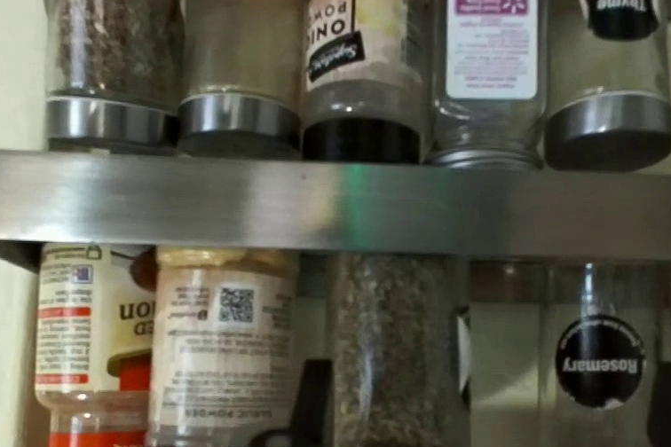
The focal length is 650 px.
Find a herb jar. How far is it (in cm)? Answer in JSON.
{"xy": [239, 107], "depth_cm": 22.5}
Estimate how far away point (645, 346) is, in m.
0.218
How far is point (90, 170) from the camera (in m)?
0.174
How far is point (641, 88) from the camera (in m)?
0.219
